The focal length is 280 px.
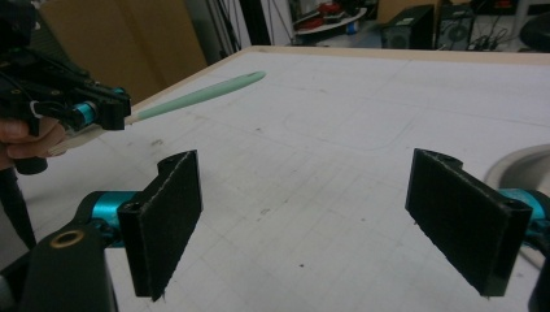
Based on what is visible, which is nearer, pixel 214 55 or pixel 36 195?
pixel 36 195

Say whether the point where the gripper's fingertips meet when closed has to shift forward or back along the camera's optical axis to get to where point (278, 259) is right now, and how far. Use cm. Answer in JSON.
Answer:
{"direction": "forward", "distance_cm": 9.5}

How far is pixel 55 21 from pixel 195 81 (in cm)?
147.9

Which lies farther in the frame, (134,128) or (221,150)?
(134,128)

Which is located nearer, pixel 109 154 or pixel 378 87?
pixel 378 87

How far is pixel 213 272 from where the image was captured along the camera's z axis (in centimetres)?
21.1

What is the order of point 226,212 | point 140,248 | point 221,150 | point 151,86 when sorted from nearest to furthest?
1. point 140,248
2. point 226,212
3. point 221,150
4. point 151,86

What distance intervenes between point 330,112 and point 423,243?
0.206m

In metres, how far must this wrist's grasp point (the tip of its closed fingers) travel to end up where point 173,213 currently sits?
0.051

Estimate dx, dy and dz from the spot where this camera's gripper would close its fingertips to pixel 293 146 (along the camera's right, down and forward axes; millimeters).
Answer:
(13, -17, 206)

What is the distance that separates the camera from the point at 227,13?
1.384m

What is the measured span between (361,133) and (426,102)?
92 millimetres

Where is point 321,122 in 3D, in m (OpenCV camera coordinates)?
(0.057, -0.040, 0.345)

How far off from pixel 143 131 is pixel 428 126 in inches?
15.95

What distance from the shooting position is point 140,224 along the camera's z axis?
0.209 feet

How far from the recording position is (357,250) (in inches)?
7.79

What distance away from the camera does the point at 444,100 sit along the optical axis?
31.9 cm

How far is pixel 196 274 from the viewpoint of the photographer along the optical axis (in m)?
0.212

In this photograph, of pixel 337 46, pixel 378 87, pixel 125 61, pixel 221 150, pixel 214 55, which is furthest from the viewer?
pixel 337 46

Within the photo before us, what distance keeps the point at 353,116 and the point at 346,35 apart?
2820 mm

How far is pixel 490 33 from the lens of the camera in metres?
1.893

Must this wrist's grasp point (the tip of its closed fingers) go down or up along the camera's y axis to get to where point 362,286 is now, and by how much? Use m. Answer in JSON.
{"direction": "down", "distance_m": 0.076}

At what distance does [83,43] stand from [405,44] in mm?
1827

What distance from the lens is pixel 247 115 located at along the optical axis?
41.1 cm

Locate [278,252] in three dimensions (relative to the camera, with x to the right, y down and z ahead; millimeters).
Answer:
(3, 73, 211)

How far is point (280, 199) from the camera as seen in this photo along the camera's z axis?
0.255m

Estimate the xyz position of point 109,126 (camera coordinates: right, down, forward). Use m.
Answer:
(-0.125, -0.022, 0.213)
